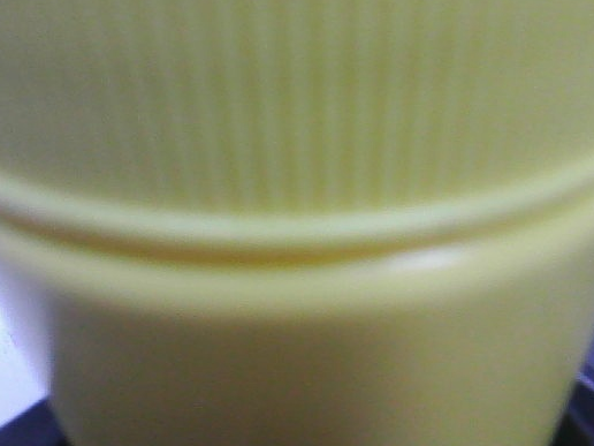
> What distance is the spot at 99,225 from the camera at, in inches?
2 inches.
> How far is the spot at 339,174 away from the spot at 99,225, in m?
0.02 metres.
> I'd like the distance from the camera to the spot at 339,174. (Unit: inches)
2 inches.
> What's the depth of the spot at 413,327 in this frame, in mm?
41 millimetres.
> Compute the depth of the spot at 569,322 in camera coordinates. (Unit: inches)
2 inches.
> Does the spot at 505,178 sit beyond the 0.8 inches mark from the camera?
Yes.
